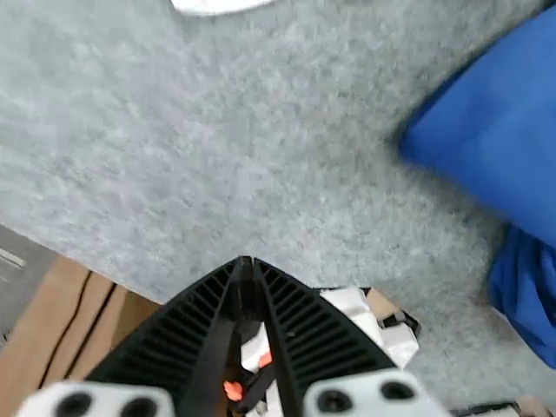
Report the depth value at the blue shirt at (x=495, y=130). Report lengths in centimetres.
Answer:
14.1 cm
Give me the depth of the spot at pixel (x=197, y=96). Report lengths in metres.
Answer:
0.159 m
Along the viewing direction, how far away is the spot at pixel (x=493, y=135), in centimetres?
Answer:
14.2 cm
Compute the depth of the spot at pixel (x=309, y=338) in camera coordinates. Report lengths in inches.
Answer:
3.6 in
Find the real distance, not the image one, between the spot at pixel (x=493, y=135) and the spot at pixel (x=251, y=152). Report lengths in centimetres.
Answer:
9.3 cm
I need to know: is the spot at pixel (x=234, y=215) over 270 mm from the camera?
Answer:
No
